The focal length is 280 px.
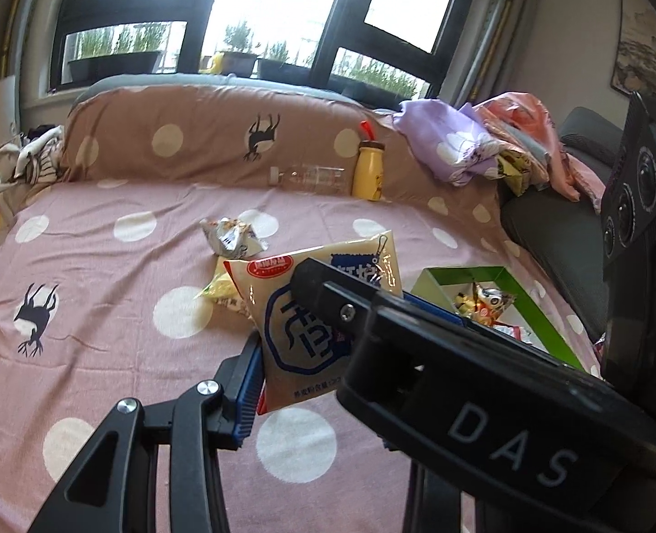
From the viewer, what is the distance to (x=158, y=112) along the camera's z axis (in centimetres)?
43.4

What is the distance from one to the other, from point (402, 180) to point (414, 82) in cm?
104.1

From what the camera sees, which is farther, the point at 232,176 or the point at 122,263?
the point at 232,176

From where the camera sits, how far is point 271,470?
0.587ft

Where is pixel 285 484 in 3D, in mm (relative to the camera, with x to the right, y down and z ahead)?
(-32, 174, 172)

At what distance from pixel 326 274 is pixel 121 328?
25.6cm

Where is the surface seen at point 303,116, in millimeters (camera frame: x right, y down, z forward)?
(-52, -332, 559)

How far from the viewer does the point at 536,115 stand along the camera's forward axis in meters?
0.655

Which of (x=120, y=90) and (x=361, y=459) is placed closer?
(x=361, y=459)

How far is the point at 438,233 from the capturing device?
60.0 cm

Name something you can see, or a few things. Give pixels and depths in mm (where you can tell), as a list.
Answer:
- dark chair (547, 226): 700 mm
- yellow-green snack bag (222, 293): 278 mm
- yellow bottle (369, 172): 615 mm
- green box (542, 318): 341 mm
- crumpled silver packet (232, 238): 328 mm
- clear plastic bottle (312, 178)

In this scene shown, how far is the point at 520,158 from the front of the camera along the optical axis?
648 millimetres

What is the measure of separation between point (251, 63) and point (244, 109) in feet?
2.601

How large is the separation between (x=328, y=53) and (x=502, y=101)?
75.8cm

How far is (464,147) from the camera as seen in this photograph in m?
0.630

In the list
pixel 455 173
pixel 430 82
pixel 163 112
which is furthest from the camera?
pixel 430 82

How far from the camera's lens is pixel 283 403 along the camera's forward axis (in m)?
0.109

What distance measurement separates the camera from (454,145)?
64.1 centimetres
